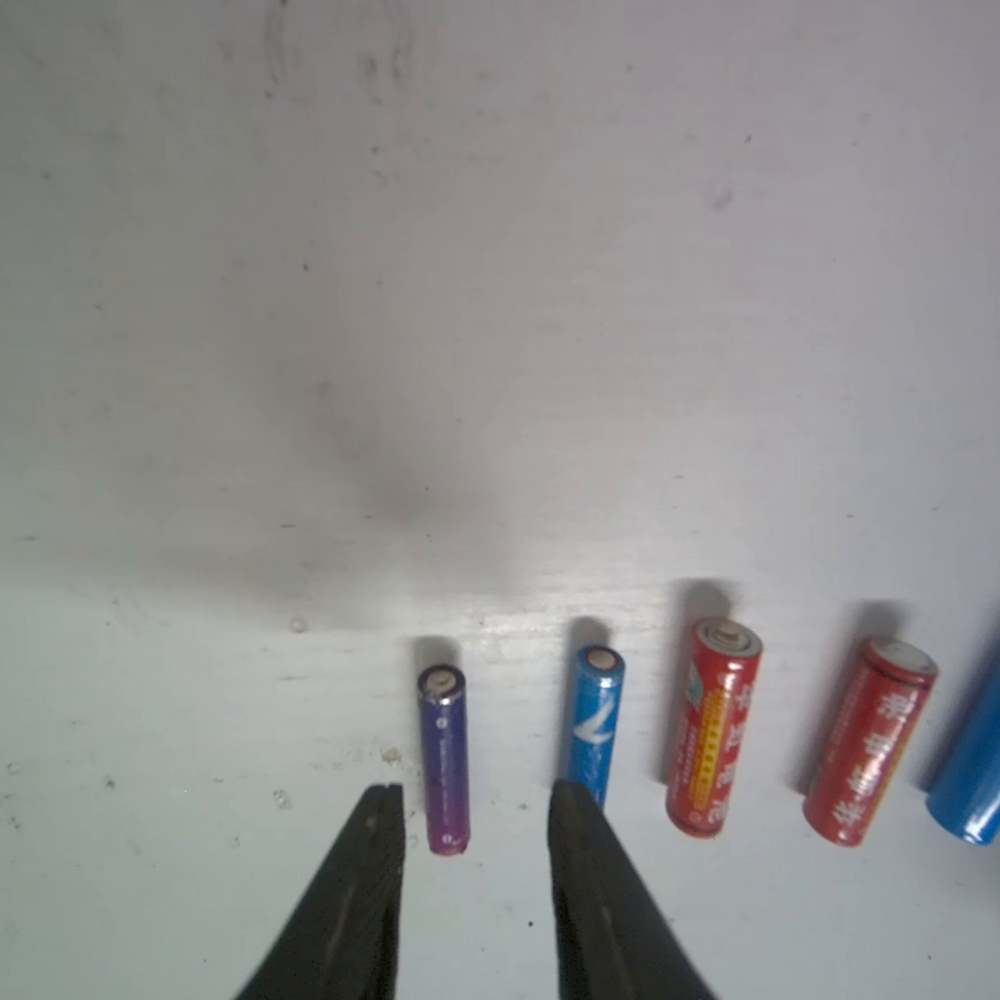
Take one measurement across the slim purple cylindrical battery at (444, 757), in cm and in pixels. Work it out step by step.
Actual size ≈ 4.4 cm
Edges: (440, 663), (449, 856)
Size in pixels = √((449 − 440)² + (856 − 663)²) = 193 px
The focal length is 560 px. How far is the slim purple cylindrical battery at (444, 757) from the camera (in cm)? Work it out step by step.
Distance from the camera = focal length × actual size ÷ size in pixels = 560 × 4.4 ÷ 193 = 12.8 cm
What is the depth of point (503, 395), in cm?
10.0
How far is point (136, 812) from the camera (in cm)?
12.6
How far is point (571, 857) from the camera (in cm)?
7.7
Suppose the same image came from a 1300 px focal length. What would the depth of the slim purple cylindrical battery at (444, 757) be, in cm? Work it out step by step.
Distance from the camera = focal length × actual size ÷ size in pixels = 1300 × 4.4 ÷ 193 = 29.6 cm
